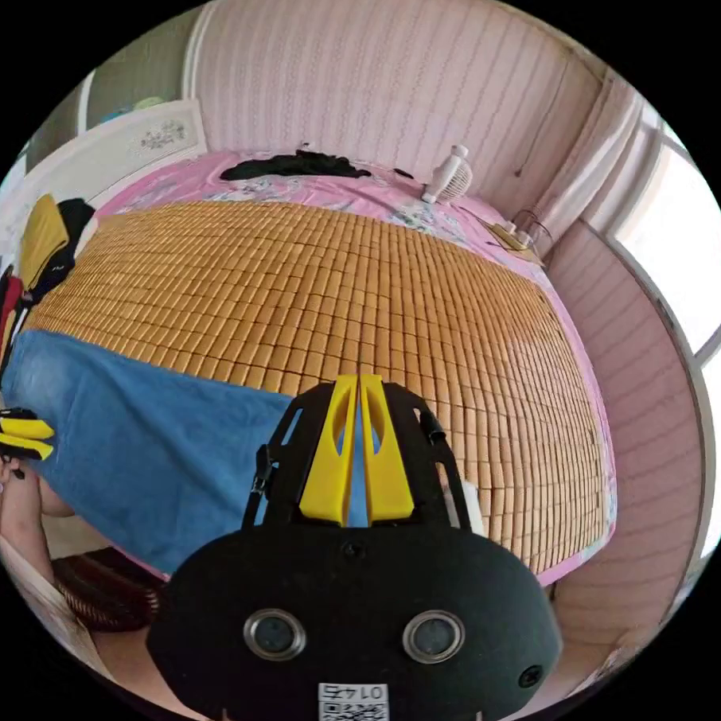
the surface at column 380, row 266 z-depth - 52 cm
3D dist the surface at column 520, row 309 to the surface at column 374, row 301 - 51 cm
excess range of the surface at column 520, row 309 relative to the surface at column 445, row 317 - 13 cm
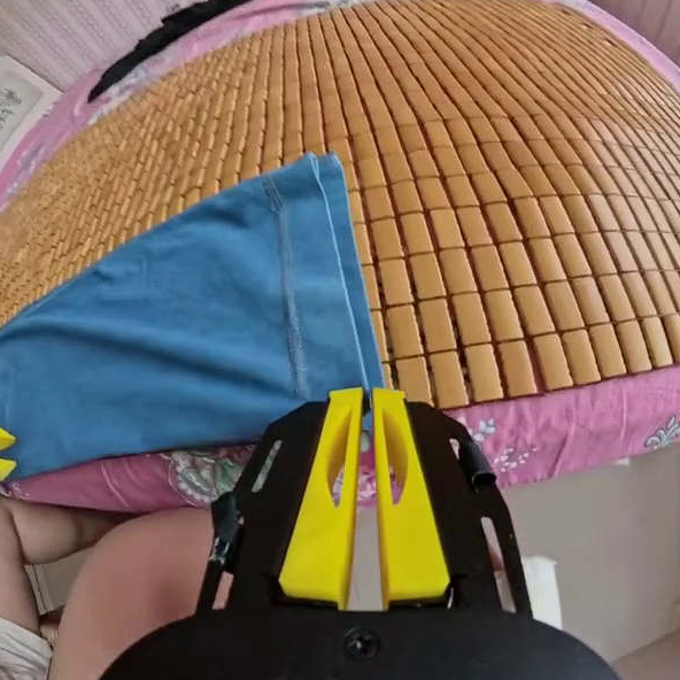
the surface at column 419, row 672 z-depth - 3 cm
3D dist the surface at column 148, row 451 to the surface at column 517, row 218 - 42 cm
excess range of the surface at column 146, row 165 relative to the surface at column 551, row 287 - 23 cm
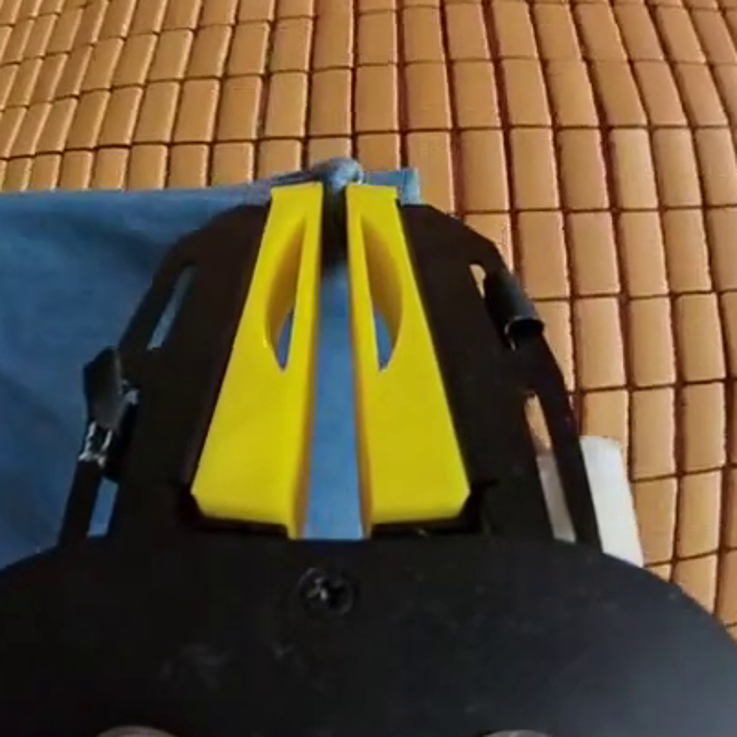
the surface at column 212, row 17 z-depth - 27 cm
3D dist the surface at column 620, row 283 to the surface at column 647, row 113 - 10 cm
